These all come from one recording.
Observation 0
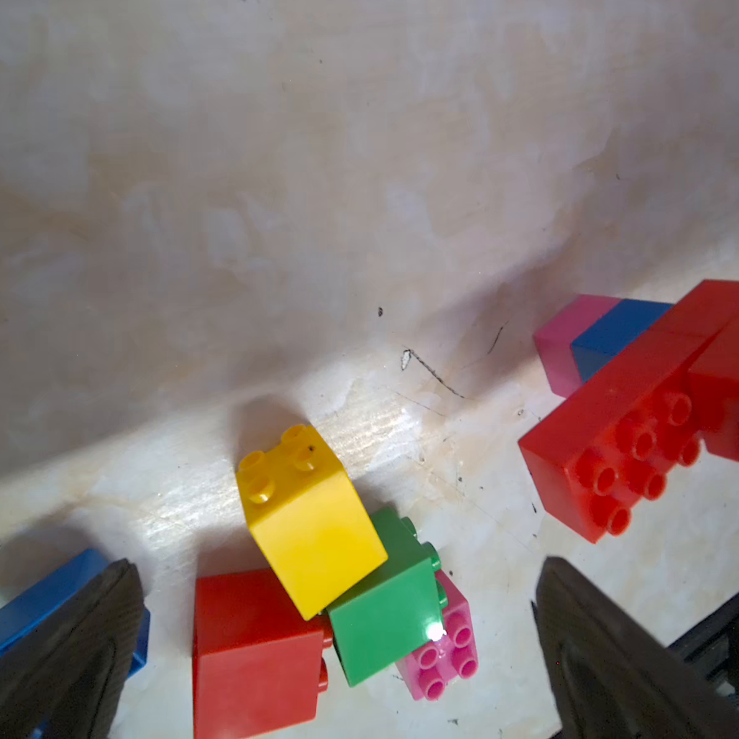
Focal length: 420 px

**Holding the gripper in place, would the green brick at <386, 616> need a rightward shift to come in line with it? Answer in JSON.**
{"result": false}

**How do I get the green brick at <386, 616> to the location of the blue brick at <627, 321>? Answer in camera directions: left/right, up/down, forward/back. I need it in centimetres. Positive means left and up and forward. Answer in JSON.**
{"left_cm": -9.5, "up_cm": 9.4, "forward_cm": 2.0}

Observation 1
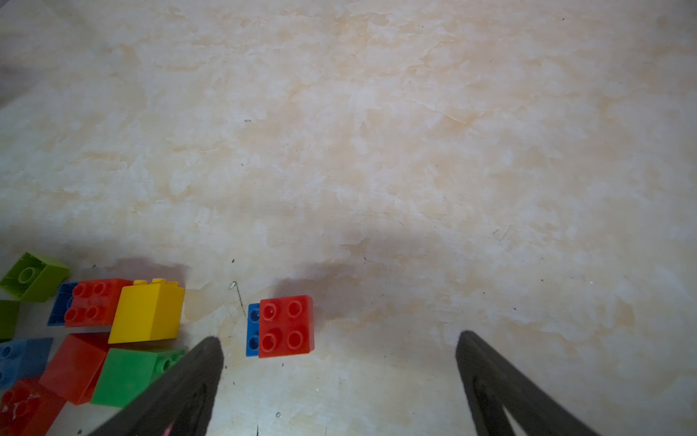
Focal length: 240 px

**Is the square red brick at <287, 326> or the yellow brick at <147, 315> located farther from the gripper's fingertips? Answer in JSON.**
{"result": "yellow brick"}

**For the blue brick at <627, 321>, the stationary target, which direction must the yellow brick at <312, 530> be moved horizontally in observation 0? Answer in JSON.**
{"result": "right"}

